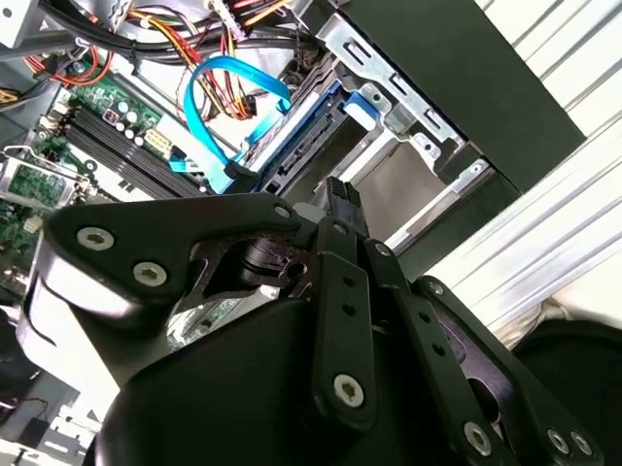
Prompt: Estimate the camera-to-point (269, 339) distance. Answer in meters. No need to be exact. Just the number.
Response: 0.08

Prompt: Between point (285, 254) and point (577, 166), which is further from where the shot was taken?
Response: point (577, 166)

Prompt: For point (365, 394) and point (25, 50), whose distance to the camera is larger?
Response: point (25, 50)

